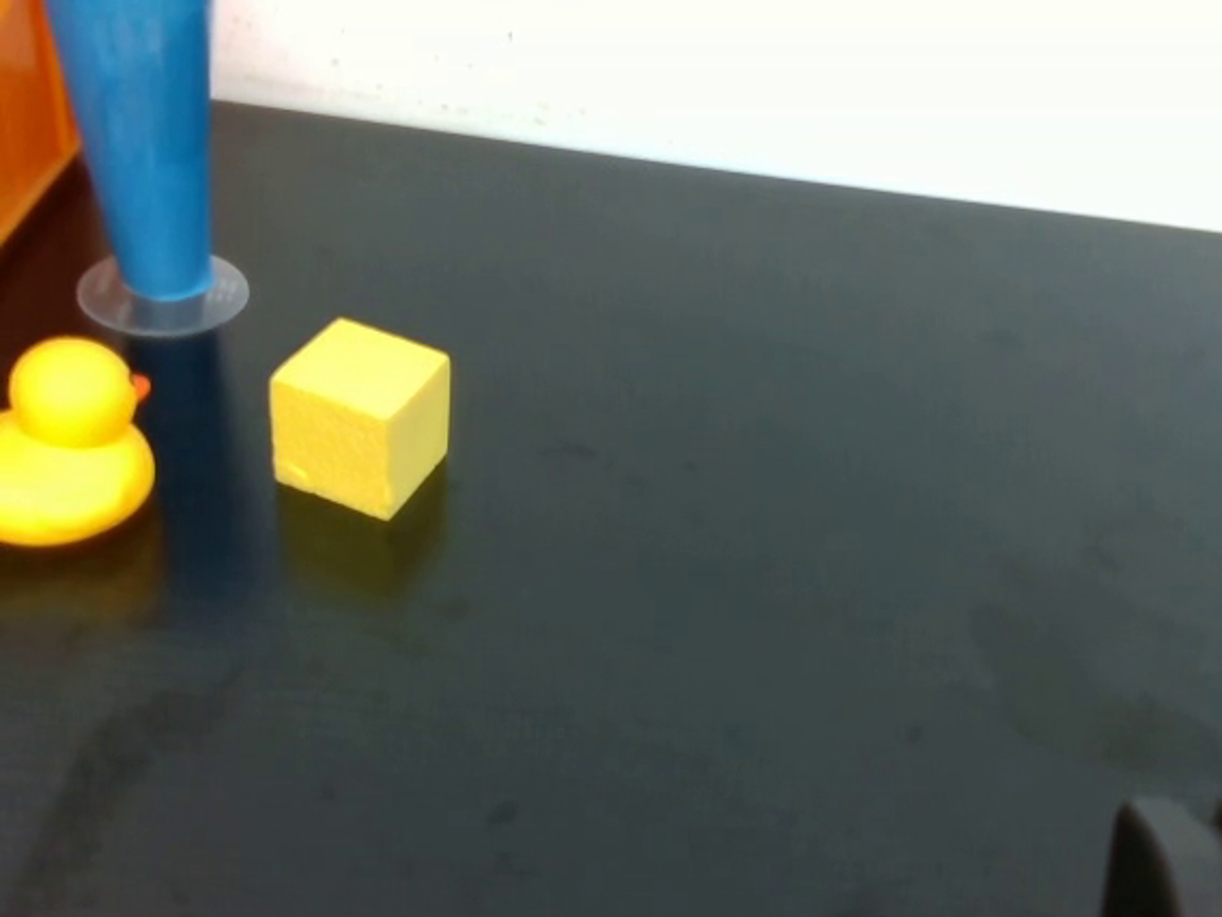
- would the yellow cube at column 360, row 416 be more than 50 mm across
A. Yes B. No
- A
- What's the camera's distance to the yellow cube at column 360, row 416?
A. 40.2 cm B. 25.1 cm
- A
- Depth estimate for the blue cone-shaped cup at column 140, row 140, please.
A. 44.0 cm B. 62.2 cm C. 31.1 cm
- A
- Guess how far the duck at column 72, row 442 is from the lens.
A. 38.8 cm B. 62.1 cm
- A
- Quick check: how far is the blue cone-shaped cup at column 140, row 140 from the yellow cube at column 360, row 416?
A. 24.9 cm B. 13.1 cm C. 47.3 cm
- B
